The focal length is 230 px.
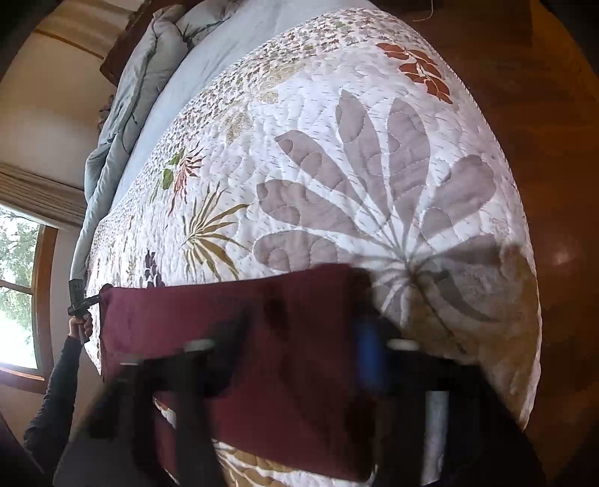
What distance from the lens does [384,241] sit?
12.1cm

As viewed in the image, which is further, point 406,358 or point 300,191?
point 300,191

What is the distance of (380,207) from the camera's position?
126 millimetres

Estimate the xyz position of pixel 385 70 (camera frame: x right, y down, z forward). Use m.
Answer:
(0.070, -0.144, 0.138)

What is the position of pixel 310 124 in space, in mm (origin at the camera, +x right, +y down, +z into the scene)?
(8, -96, 162)

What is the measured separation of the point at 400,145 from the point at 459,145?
39 mm

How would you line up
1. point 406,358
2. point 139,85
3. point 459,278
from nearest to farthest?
point 406,358 < point 459,278 < point 139,85

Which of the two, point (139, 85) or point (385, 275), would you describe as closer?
point (385, 275)

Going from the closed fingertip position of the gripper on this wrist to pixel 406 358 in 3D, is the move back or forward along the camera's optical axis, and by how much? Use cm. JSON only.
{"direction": "back", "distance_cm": 5.7}

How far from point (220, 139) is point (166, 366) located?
236 millimetres

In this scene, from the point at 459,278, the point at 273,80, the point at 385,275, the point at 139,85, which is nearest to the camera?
the point at 459,278

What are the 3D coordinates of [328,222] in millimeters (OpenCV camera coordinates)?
(18, -15, 141)

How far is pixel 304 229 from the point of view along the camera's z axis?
0.489ft

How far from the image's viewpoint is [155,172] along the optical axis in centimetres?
38.6

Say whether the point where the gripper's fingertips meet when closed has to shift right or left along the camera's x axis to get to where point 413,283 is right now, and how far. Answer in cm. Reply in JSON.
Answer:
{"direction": "right", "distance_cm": 5.7}

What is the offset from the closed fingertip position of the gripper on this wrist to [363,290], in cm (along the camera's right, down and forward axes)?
(3.4, -1.3, -0.7)

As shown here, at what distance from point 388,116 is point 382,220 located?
0.077m

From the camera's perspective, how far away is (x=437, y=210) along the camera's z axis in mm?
108

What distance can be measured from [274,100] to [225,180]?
94 millimetres

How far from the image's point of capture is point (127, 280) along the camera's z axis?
1.222 feet

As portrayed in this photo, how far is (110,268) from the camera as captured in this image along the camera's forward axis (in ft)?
1.831

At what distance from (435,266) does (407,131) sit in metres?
0.087

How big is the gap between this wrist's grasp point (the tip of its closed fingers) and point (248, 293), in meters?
0.051

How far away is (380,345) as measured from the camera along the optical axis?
0.082 metres

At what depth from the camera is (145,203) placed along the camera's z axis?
14.78 inches

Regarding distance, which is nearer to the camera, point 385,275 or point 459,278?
point 459,278

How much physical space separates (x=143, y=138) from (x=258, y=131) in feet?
2.713
